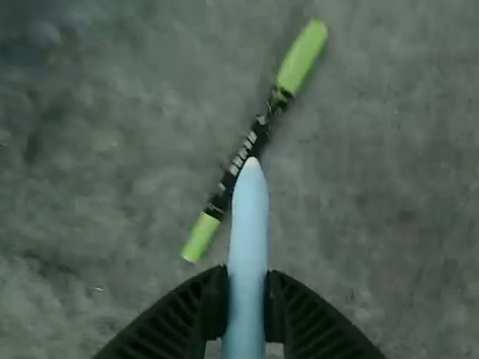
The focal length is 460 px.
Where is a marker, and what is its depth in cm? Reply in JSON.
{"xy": [296, 64], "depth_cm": 23.4}
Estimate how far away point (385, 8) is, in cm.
25.2
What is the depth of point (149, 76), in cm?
22.8
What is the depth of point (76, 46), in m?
0.221
